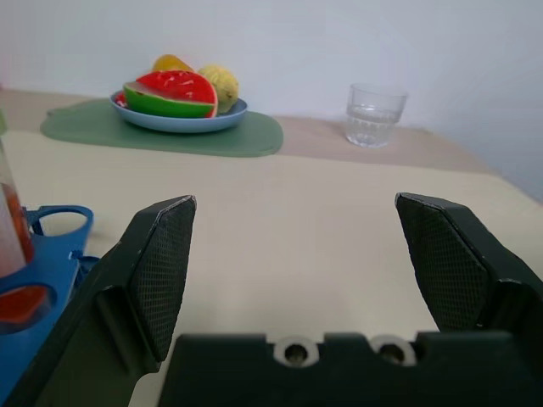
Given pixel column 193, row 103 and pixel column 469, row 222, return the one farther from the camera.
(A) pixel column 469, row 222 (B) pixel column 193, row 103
B
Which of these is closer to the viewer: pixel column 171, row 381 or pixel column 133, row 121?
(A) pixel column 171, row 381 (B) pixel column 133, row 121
A
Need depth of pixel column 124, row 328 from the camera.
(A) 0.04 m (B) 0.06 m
B
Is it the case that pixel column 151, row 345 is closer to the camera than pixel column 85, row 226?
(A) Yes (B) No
A
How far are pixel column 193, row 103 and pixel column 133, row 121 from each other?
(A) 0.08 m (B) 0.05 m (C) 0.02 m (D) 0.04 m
A
